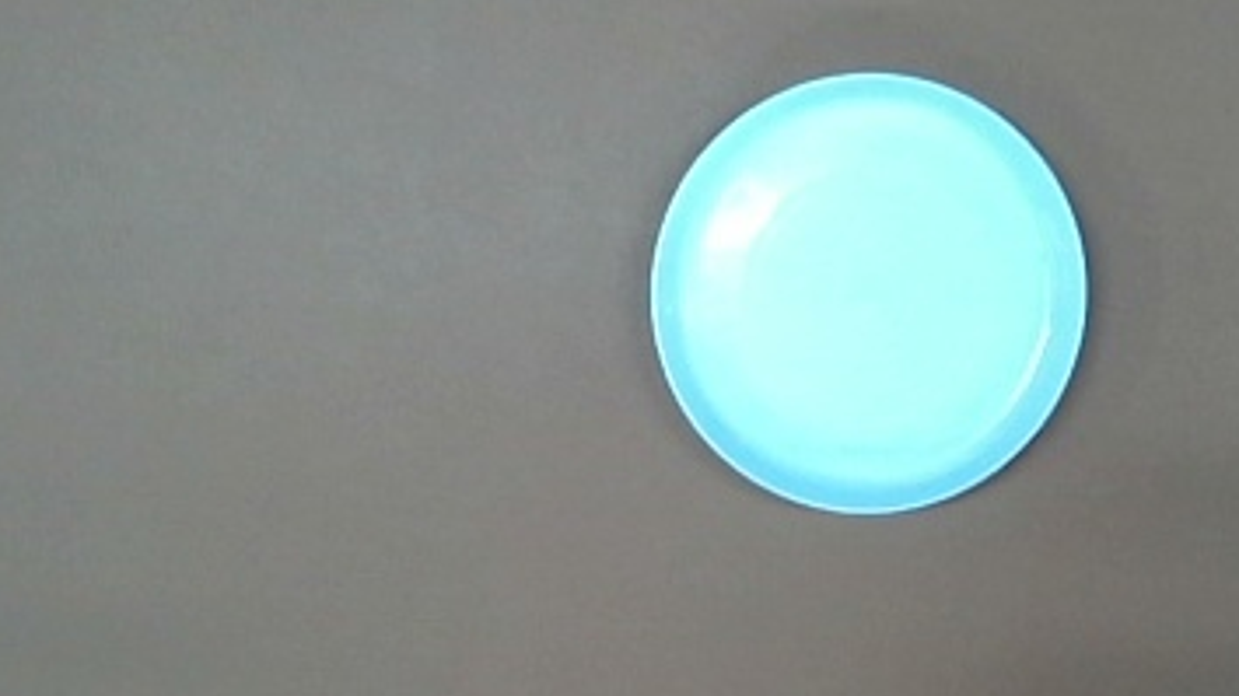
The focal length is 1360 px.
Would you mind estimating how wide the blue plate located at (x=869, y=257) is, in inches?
I'd estimate 7.3 inches.
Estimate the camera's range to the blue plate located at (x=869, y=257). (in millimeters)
587 millimeters or so.
